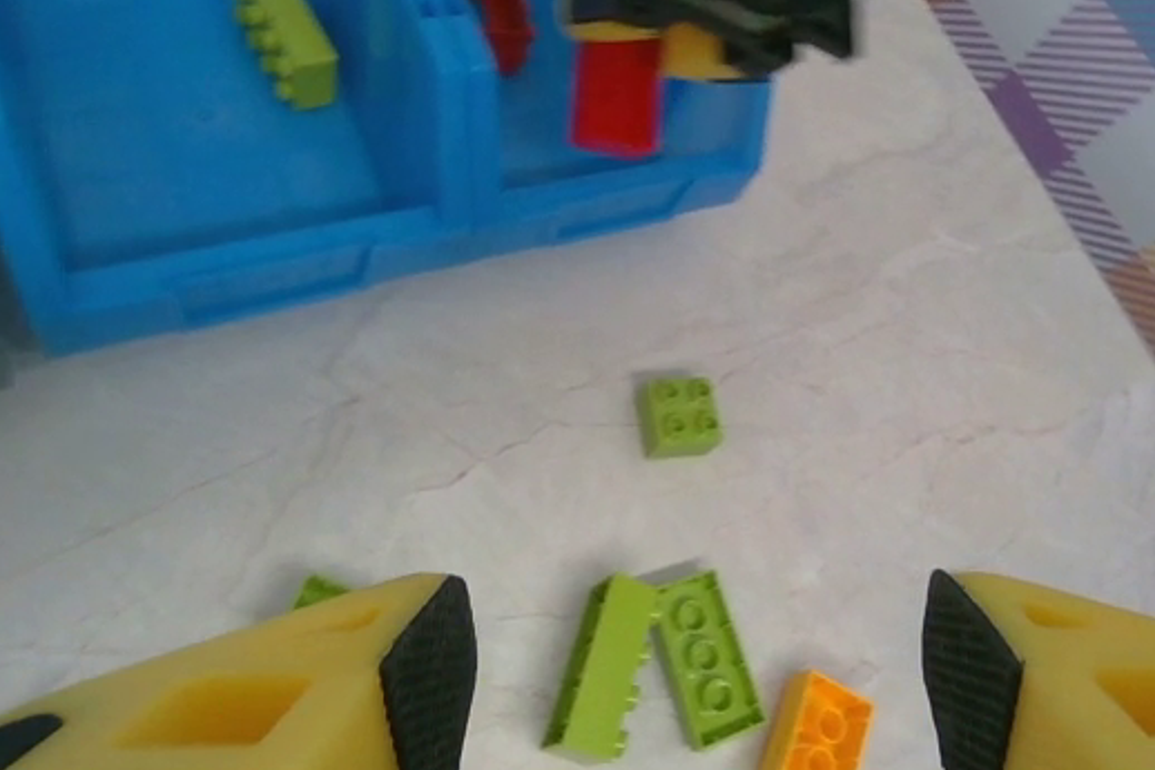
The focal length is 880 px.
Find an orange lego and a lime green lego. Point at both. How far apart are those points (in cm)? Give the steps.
Orange lego: at (810, 764), depth ≈ 34.8 cm
Lime green lego: at (270, 7), depth ≈ 39.6 cm
Difference across the image ≈ 39.8 cm
Depth difference = 39.6 - 34.8 = 4.8 cm
Straight-line distance = sqrt(difference across the image^2 + depth difference^2) = sqrt(39.8^2 + 4.8^2) = 40.1 cm
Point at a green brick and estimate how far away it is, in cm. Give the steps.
Position in the image: (716, 699)
Opposite edges: (677, 584), (729, 738)
Apparent span = sqrt((729 - 677)^2 + (738 - 584)^2) = 163 px
Actual span ≈ 6.2 cm
Depth = focal length * actual span / apparent span = 880 * 6.2 / 163 = 33.5 cm
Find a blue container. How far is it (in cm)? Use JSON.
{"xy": [166, 197], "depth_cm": 36.9}
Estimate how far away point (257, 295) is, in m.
0.33
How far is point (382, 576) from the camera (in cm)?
33.3
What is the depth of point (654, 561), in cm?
37.7
